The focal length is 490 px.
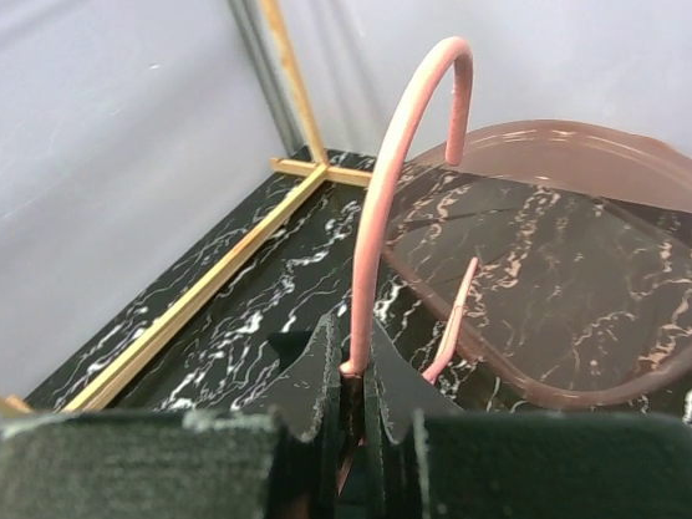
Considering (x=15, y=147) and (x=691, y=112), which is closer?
(x=691, y=112)

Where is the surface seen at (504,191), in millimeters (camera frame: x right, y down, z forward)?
(250, -108, 763)

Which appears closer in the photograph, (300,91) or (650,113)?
(650,113)

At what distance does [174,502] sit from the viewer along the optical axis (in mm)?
31

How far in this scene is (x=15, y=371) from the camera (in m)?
0.71

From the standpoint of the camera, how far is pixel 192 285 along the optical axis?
79.4cm

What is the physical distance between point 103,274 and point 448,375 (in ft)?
1.84

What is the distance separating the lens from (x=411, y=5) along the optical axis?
67.1 cm

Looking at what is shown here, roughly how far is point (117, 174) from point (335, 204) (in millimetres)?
349

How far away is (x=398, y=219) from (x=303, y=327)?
21.1 centimetres

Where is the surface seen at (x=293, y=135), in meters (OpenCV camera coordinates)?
(-0.109, -0.257, 1.011)

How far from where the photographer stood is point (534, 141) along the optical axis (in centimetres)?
68.1

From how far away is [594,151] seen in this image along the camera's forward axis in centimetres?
64.1

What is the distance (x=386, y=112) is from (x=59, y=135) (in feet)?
1.64

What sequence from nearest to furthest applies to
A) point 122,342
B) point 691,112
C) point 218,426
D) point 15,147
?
point 218,426 < point 691,112 < point 15,147 < point 122,342

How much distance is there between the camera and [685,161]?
543 millimetres

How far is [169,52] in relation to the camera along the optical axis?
0.78 meters

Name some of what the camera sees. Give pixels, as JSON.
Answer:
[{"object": "wire", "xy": [385, 184]}]
